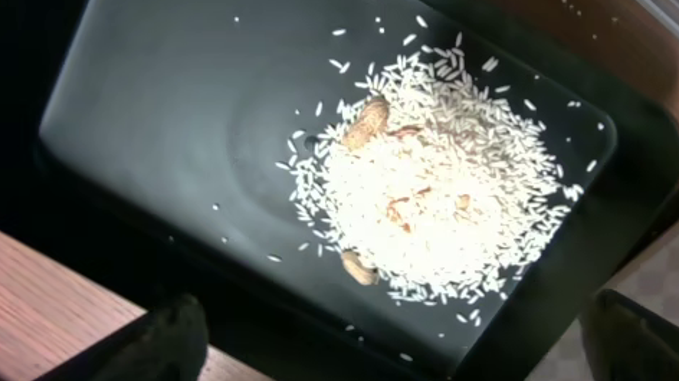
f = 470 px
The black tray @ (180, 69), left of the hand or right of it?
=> Left.
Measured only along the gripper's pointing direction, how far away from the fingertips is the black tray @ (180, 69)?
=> Approximately 5.8 inches.
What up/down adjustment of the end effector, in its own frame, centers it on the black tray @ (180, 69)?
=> 0.4 inches up.
